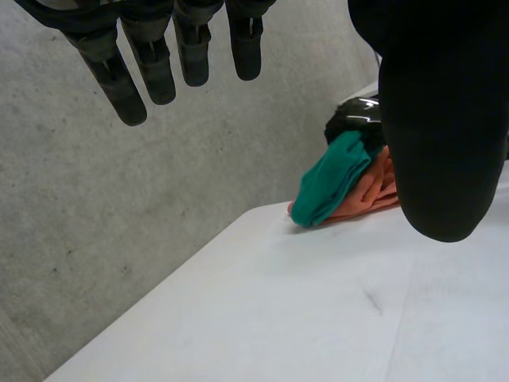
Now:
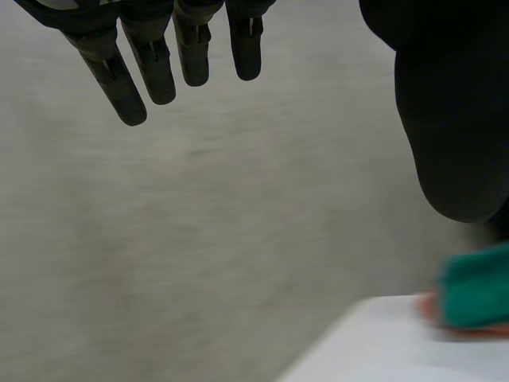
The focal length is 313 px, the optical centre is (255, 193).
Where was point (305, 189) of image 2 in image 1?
[176, 99]
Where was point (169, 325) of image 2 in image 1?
[2, 238]
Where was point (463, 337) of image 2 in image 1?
[309, 226]
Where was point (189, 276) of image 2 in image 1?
[29, 184]
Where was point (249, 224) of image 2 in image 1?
[108, 131]
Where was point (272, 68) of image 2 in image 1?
out of view
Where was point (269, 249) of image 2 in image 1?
[133, 159]
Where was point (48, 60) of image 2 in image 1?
out of view
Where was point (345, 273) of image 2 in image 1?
[219, 186]
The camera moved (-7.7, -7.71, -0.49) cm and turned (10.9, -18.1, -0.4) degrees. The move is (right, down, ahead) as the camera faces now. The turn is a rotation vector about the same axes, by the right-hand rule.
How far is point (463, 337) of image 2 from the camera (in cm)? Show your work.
Same point in image 1: (309, 226)
Lens distortion: small
Without the rotation = (309, 226) rotated by (-10.9, 18.1, 0.4) degrees = (425, 297)
Parallax in y = 297 - 337 = -40 px
Pixels from centre = 297 - 193 = 104 px
Depth = (focal length * move down - pixels from centre * move ahead) / parallax = (313 * (-7.71) - 104 * (-0.49)) / (-40) = (-2413.23 - (-50.96)) / (-40) = -2362.27 / (-40) = 59.1 cm
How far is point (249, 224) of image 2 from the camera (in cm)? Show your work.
Same point in image 1: (108, 131)
Lens distortion: small
Without the rotation = (108, 131) rotated by (-10.9, 18.1, 0.4) degrees = (218, 194)
Parallax in x = 218 - 249 = -31 px
Pixels from centre = 218 - 255 = -37 px
Depth = (focal length * move right - pixels from centre * move ahead) / parallax = (313 * (-7.7) - (-37) * (-0.49)) / (-31) = (-2410.1 - 18.13) / (-31) = -2428.23 / (-31) = 78.3 cm
